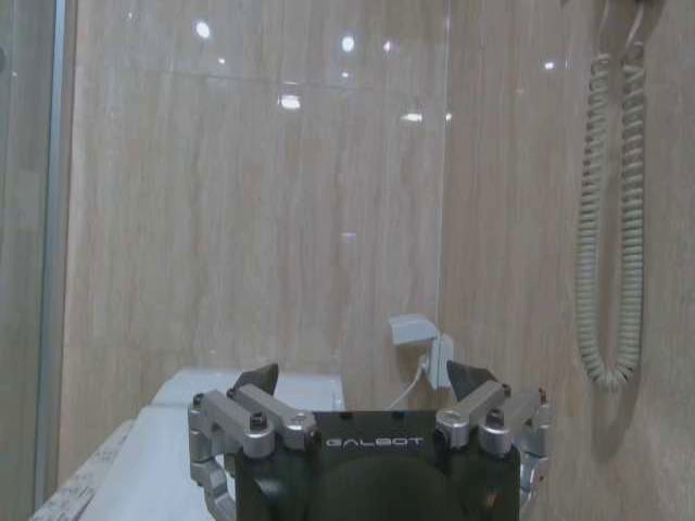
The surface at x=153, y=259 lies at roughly 79.1 cm from the camera.
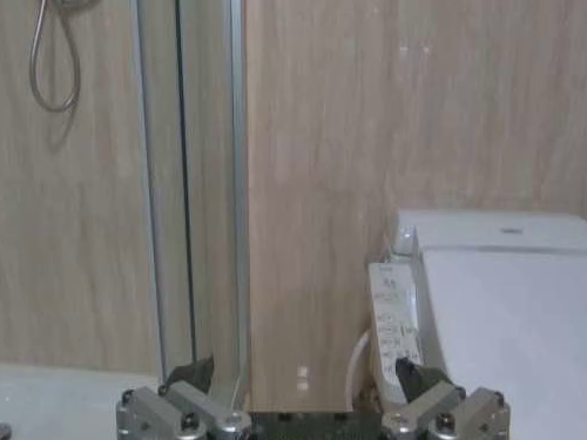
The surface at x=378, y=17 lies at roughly 94.1 cm from the camera.
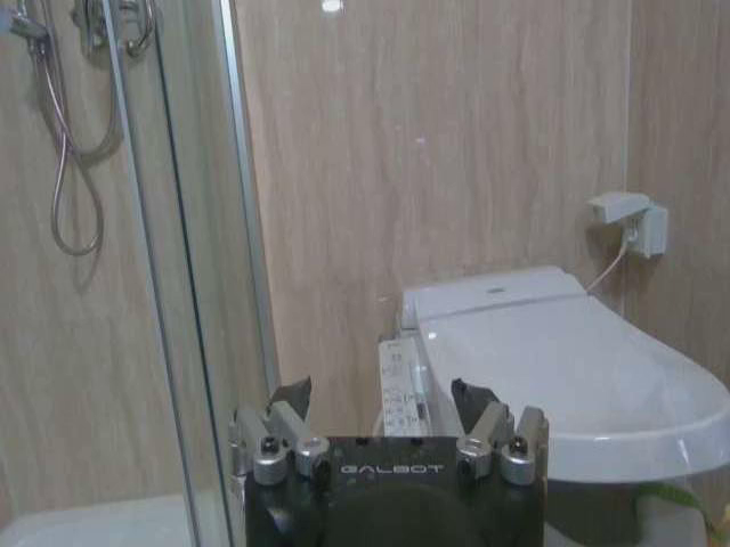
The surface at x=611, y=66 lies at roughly 105.1 cm from the camera.
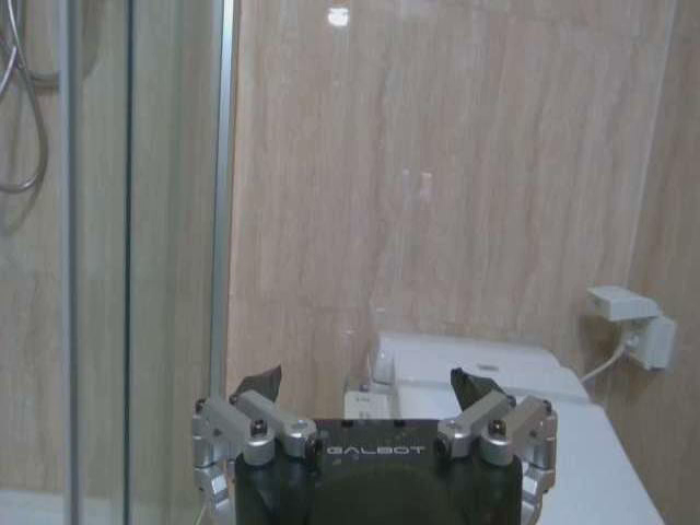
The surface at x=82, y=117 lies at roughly 43.9 cm from the camera.
